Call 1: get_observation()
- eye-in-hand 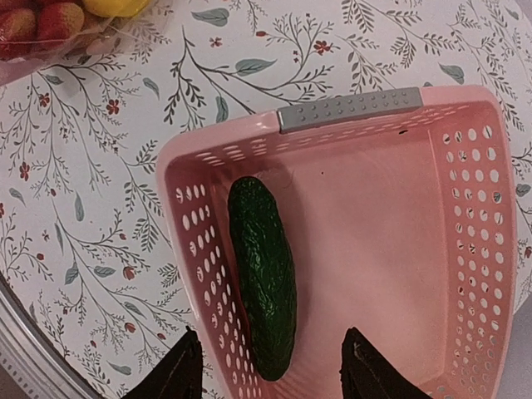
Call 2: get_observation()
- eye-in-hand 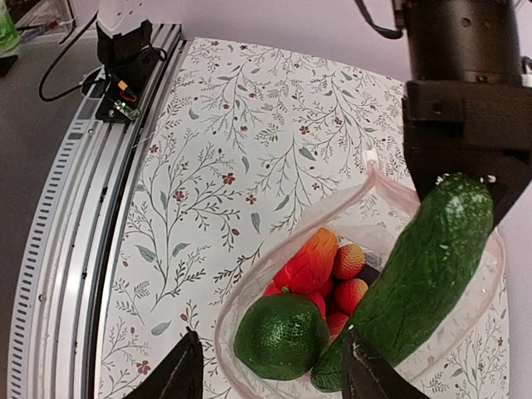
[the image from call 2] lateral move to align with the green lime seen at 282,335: 0.8 centimeters right
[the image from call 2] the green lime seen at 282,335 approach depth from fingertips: 4.7 centimeters
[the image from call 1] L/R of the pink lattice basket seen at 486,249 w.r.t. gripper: right
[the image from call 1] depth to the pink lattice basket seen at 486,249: 16.4 centimeters
